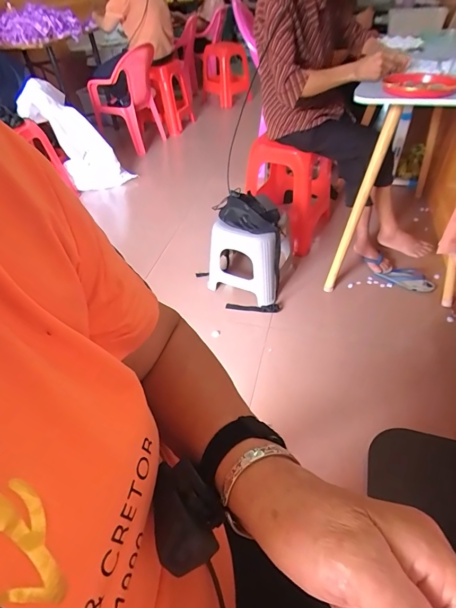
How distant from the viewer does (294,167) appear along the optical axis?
4.813 ft

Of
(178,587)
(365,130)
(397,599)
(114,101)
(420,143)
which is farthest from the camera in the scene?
(114,101)

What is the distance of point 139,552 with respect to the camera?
198mm

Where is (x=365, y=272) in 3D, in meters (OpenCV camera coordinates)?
(0.610, -0.140, 1.553)

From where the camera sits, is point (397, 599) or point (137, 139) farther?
point (137, 139)

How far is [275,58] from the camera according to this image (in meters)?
1.175

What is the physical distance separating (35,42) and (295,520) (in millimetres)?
2745

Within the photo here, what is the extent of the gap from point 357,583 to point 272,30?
1376 millimetres

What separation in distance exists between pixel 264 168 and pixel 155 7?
1.263 metres

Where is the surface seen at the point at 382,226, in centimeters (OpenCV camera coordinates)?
(66.4, -33.1, 150.3)

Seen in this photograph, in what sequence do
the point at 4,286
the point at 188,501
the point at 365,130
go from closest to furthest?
the point at 4,286 → the point at 188,501 → the point at 365,130

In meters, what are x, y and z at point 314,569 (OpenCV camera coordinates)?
(0.037, 0.112, 0.148)

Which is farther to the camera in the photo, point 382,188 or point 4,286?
point 382,188

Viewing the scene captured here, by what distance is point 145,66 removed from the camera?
233.8 cm

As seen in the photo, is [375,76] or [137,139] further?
[137,139]

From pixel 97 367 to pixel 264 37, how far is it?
4.348ft

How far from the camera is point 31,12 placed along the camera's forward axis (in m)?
2.062

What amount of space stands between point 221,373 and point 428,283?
4.780ft

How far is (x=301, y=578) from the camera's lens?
0.154 m

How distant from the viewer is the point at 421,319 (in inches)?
55.04

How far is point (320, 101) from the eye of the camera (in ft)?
4.255

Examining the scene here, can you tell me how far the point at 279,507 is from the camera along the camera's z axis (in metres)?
0.175

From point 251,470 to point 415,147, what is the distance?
2.313 metres
